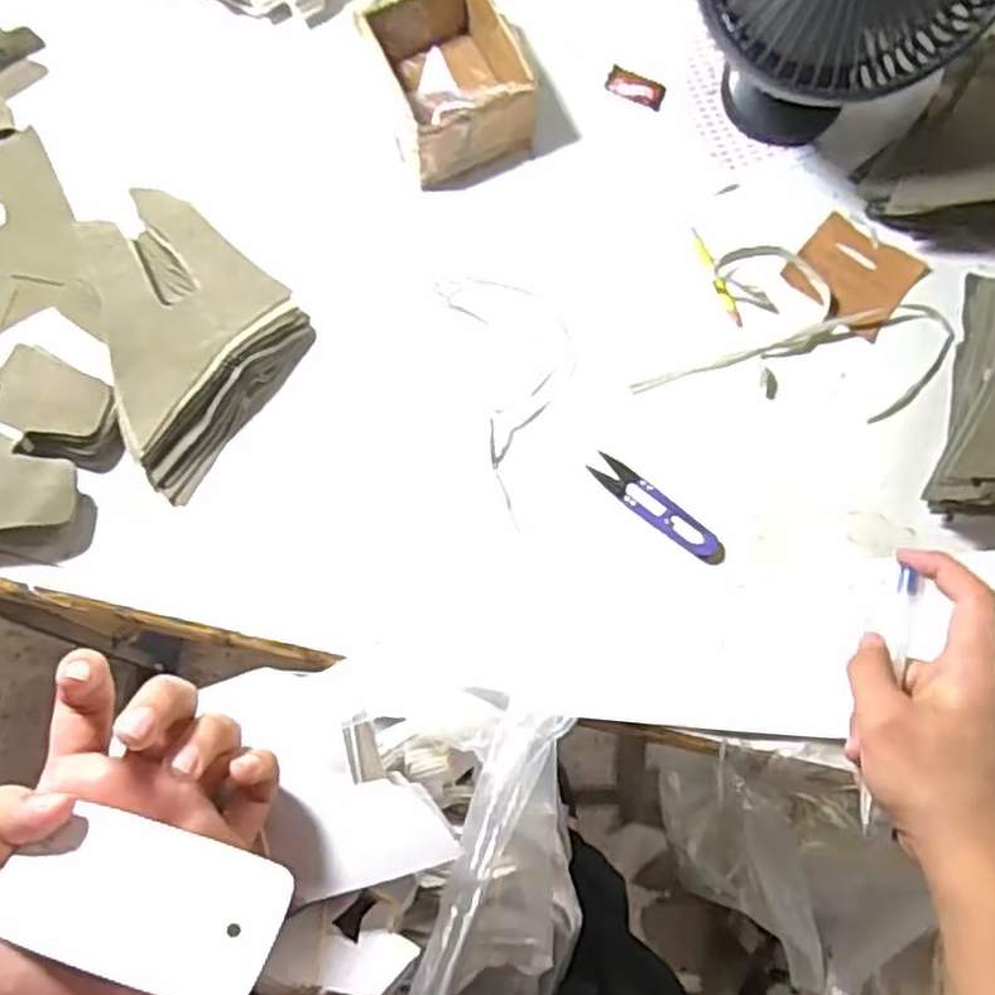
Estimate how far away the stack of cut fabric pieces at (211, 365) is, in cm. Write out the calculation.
Endpoints: (79, 223), (276, 394)
Actual size ≈ 18.6 cm
Size in pixels = √((276 − 79)² + (394 − 223)²) = 261 px
Focal length ≈ 830 px
Distance = focal length × actual size / size in pixels = 830 × 18.6 / 261 = 59.1 cm
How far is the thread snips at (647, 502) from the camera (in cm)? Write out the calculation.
Endpoints: (591, 464), (719, 564)
Actual size ≈ 11.1 cm
Size in pixels = √((719 − 591)² + (564 − 464)²) = 162 px
Distance = focal length × actual size / size in pixels = 830 × 11.1 / 162 = 56.9 cm
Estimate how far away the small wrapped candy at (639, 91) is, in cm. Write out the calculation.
Endpoints: (607, 76), (663, 100)
Actual size ≈ 4.9 cm
Size in pixels = √((663 − 607)² + (100 − 76)²) = 61 px
Distance = focal length × actual size / size in pixels = 830 × 4.9 / 61 = 66.7 cm
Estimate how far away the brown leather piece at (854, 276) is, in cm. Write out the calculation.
Endpoints: (809, 238), (899, 304)
Actual size ≈ 8.3 cm
Size in pixels = √((899 − 809)² + (304 − 238)²) = 112 px
Distance = focal length × actual size / size in pixels = 830 × 8.3 / 112 = 61.5 cm
